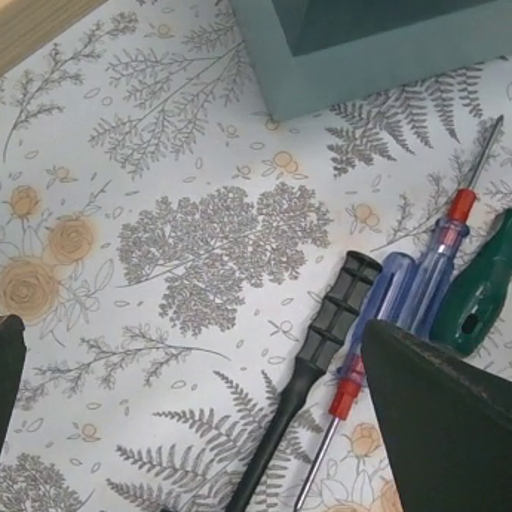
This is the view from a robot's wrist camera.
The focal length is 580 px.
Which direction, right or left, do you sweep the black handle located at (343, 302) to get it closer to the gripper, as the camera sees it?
left
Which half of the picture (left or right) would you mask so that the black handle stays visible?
left
